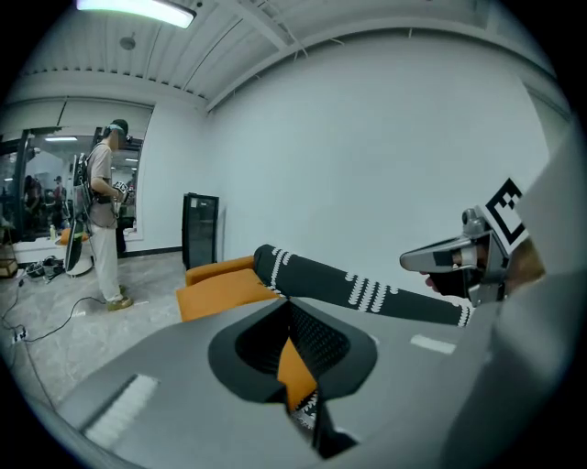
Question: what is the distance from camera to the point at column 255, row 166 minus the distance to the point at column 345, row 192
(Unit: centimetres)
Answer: 45.8

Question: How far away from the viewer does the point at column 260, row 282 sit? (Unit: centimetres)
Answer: 77.8

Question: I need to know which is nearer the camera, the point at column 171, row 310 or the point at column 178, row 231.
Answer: point at column 171, row 310

